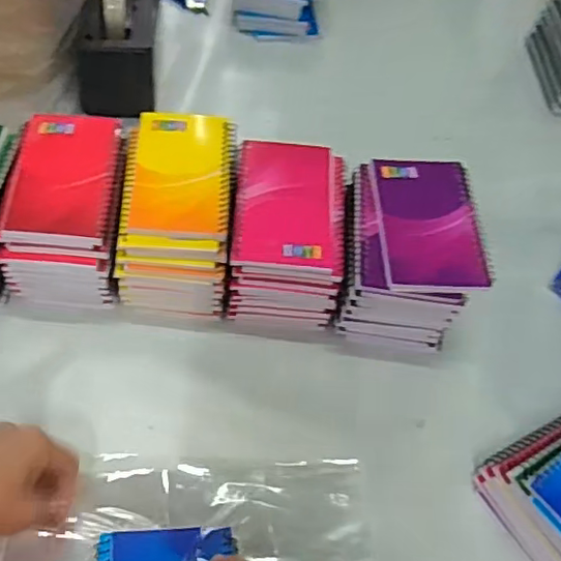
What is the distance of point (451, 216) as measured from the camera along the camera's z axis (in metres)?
0.544

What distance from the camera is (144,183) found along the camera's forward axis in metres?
0.521

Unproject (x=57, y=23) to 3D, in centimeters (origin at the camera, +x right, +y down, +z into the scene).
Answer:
(-21.0, -23.9, 57.2)

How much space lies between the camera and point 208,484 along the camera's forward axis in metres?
0.470

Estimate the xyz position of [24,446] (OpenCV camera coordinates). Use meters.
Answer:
(-0.156, 0.102, 0.355)

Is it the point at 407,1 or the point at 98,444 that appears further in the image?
the point at 407,1

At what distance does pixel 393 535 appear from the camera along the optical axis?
19.98 inches

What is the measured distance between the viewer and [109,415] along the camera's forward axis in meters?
0.497

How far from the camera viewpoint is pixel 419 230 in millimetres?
536

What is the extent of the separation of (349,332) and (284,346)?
60 millimetres

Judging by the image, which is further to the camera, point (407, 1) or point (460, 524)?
point (407, 1)

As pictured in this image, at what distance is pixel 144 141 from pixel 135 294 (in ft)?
0.442

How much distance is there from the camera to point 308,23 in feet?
2.567

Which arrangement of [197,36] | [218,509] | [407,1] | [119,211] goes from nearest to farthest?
[218,509] < [119,211] < [197,36] < [407,1]

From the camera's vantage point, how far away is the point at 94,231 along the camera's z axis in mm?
486

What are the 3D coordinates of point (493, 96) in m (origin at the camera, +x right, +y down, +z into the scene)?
(0.277, -0.242, 0.899)

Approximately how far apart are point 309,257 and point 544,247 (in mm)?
303

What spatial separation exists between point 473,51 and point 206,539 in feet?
2.537

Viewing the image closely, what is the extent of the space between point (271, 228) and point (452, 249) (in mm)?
147

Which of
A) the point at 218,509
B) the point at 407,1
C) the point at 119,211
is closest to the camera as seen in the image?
the point at 218,509

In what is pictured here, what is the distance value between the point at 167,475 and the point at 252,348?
0.137m

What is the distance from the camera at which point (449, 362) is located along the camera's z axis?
0.553 meters
